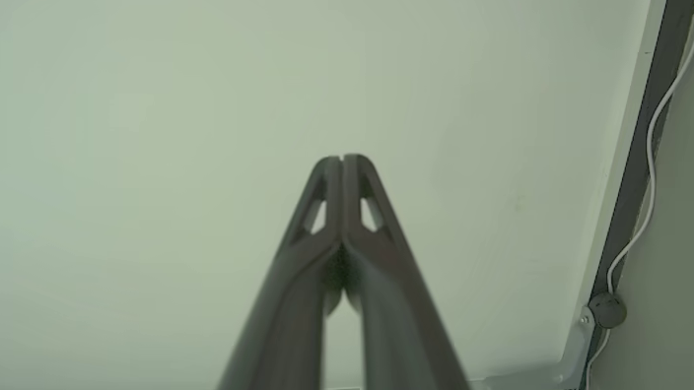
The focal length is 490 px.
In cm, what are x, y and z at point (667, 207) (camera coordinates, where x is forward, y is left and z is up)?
(71.1, -45.5, -1.6)

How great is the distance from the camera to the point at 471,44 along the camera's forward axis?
62.3 cm

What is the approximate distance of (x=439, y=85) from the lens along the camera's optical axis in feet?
2.14

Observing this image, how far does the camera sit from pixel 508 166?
29.00 inches

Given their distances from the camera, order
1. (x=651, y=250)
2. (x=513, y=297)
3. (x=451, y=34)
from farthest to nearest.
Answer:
(x=513, y=297), (x=651, y=250), (x=451, y=34)

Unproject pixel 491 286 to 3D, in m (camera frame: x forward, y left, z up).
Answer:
(0.870, -0.246, -0.153)

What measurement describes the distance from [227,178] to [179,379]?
17.45 inches

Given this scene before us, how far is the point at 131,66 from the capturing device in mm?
591

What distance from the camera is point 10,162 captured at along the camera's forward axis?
0.65m

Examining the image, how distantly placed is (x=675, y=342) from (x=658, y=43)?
0.43 m

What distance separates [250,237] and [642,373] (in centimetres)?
66.1

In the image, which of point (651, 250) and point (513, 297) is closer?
point (651, 250)

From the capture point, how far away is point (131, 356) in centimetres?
88.3

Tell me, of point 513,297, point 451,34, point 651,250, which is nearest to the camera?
point 451,34

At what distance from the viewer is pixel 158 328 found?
0.85 m

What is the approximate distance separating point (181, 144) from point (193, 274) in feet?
0.78

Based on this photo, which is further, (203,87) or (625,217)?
(625,217)

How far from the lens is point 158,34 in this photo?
22.58 inches

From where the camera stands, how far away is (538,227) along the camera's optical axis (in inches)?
31.70

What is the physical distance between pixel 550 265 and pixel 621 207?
0.493ft

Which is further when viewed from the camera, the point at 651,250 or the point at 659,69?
the point at 651,250

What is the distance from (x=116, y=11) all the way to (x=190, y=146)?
201mm

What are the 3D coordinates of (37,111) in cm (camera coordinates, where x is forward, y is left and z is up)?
(61.1, 40.6, 10.8)
